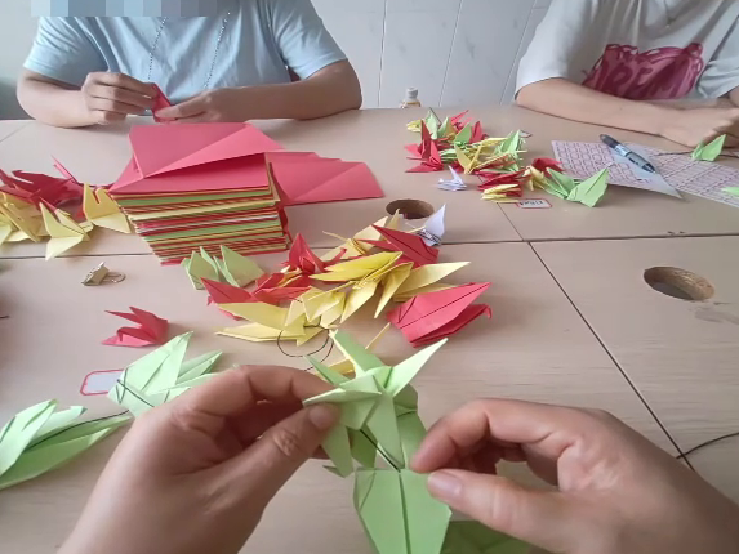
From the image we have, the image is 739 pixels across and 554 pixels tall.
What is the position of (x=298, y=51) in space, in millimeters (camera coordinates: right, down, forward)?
(-127, -504, 734)

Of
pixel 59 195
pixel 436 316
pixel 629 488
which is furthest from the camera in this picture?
pixel 59 195

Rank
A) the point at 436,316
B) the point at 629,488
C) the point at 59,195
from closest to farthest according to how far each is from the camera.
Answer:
the point at 629,488
the point at 436,316
the point at 59,195

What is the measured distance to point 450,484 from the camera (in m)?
0.14

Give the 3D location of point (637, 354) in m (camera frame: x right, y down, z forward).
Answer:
(0.193, 0.077, 0.310)

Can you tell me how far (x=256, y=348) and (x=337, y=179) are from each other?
34.6 centimetres

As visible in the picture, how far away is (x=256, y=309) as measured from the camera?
0.30 m

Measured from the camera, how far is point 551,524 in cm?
12.2

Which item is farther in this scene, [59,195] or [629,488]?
[59,195]

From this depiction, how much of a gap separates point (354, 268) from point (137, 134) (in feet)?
0.96

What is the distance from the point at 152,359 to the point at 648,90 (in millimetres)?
1103

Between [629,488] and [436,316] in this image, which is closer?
[629,488]

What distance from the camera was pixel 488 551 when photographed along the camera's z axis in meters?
0.16

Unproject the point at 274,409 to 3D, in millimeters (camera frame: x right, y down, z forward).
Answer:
(-43, 80, 173)

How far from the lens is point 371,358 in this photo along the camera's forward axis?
0.21m

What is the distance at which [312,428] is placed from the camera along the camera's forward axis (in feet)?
0.49

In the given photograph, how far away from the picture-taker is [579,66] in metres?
0.86

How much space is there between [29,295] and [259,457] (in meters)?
0.34

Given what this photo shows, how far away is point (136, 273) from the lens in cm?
37.0

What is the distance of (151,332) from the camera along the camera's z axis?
289 mm

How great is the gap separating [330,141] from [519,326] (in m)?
0.49

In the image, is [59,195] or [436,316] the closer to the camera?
[436,316]

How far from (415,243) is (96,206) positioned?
0.35m
